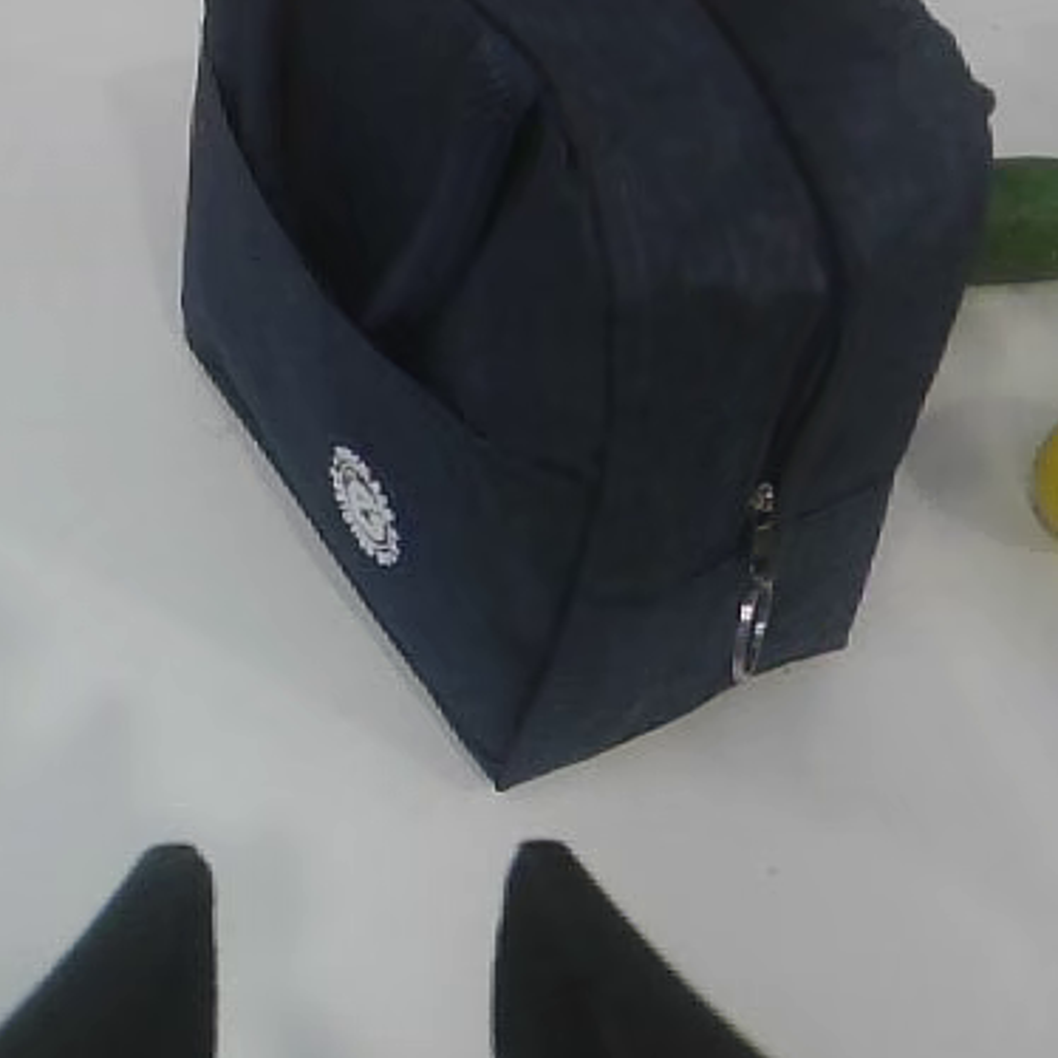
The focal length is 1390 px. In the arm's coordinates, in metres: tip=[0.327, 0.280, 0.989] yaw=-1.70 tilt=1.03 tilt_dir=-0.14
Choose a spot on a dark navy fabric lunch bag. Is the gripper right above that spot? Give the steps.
Dark navy fabric lunch bag: pixel (575, 261)
Spot straight below the gripper: below the picture
Gap right in the picture: about 0.047 m
Gap up in the picture: about 0.169 m
Picture right, in the arm's axes = (cos(yaw), sin(yaw)) = (cos(-1.70), sin(-1.70)) = (-0.129, -0.992)
Picture up, in the arm's axes = (-sin(yaw), cos(yaw)) = (0.992, -0.129)
Move = gap right * picture right + gap up * picture up = 0.047 * (-0.129, -0.992) + 0.169 * (0.992, -0.129) = (0.162, -0.068) m
New position = tip + move = (0.327, 0.280) + (0.162, -0.068) = (0.489, 0.212) m
Length of the move = sqrt(0.162^2 + (-0.068)^2) = 0.176 m
Lined up (within 0.02 m)? 0.176 >= 0.02, so no
